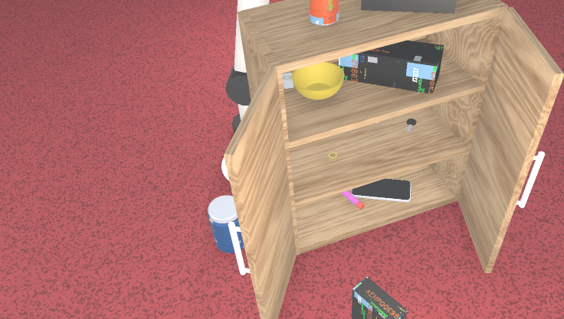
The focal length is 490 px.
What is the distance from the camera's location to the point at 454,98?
0.988 m

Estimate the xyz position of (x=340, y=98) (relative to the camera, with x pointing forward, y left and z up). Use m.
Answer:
(0.999, -0.119, 0.124)

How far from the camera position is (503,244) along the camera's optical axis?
44.43 inches

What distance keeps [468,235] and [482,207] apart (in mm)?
121

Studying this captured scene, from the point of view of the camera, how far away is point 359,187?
125.9cm

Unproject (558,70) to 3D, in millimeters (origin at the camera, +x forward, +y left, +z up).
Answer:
(727, -407, 131)

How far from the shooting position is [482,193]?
1054mm

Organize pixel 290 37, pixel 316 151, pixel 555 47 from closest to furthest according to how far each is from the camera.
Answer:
pixel 290 37 → pixel 316 151 → pixel 555 47

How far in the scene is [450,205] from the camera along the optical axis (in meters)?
1.224

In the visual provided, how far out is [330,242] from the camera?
3.830ft

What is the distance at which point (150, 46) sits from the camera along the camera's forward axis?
1923 mm

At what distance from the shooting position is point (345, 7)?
3.035ft

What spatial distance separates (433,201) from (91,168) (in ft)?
3.134

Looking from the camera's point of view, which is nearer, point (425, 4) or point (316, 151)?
point (425, 4)

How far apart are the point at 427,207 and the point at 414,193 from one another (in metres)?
0.051

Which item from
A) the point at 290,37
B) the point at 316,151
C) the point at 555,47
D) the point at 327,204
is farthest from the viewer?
the point at 555,47

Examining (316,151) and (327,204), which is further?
(327,204)

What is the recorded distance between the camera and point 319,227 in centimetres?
118.8

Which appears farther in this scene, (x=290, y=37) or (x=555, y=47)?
(x=555, y=47)

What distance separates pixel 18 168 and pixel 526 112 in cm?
135.4

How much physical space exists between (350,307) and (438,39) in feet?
2.021

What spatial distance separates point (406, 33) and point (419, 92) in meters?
0.181

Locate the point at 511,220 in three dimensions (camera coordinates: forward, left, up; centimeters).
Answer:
(117.5, -54.7, -14.6)
